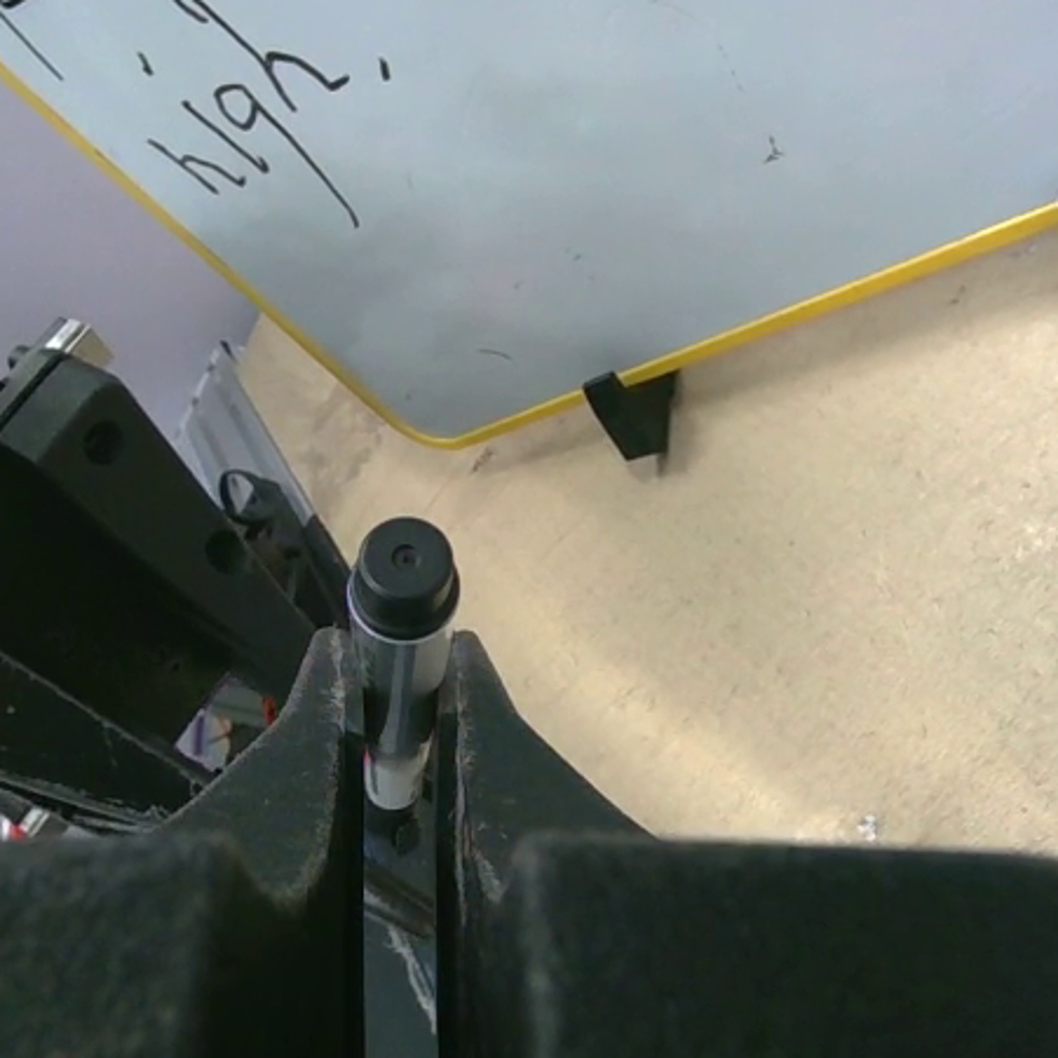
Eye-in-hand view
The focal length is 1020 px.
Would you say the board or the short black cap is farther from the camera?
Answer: board
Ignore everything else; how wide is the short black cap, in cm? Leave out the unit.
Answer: 1.1
